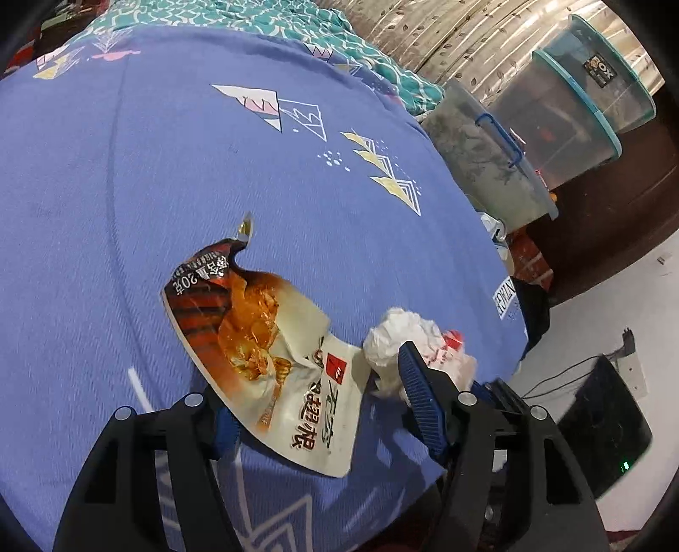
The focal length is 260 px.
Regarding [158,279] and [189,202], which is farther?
[189,202]

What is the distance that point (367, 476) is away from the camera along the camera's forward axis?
123 millimetres

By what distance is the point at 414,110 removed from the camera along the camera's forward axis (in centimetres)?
63.3

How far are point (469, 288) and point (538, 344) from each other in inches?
38.38

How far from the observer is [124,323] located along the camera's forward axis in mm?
91

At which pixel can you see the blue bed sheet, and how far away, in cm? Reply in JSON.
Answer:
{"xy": [169, 178], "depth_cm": 13.3}

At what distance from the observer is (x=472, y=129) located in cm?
51.2

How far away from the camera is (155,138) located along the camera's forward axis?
137mm

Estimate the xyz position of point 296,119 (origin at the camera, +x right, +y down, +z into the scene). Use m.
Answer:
(-0.041, -0.186, 0.246)

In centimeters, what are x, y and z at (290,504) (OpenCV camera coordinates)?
(-2.1, 11.0, 9.5)

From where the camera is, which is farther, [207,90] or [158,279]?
[207,90]

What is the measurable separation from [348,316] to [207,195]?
0.120 metres

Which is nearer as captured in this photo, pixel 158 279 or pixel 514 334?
pixel 158 279

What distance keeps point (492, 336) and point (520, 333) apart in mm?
142

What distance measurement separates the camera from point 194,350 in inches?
2.92

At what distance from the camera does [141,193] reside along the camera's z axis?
0.118 metres

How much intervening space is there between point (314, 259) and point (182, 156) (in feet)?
0.401

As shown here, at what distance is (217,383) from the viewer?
0.250ft
